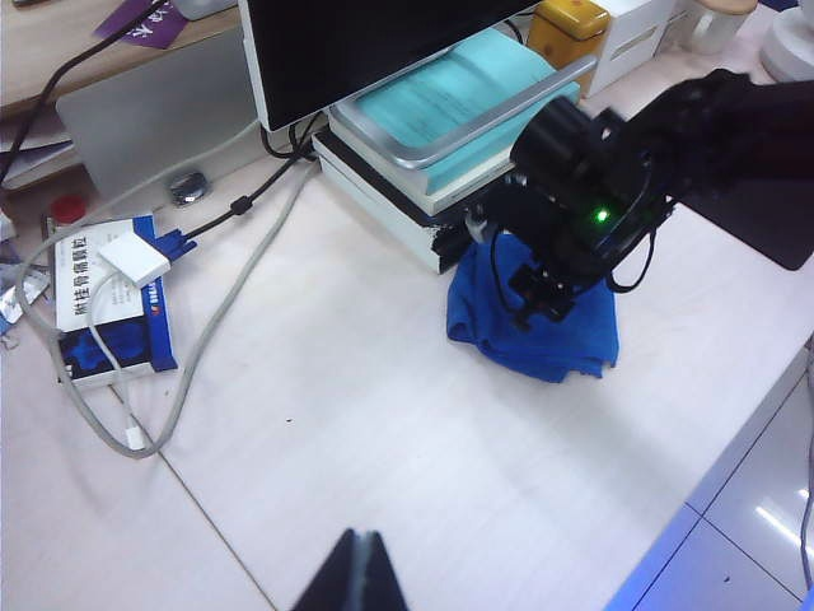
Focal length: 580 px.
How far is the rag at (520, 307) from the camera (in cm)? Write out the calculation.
Actual size ~ 18.6 cm
Edge pixels: (455, 274), (617, 357)
Size in pixels = sqrt((617 - 455)**2 + (357 - 274)**2) = 182 px
Depth = focal length * actual size / size in pixels = 580 * 18.6 / 182 = 59.3 cm
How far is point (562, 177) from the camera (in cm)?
41.6
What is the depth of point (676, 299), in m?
0.64
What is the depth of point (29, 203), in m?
0.64
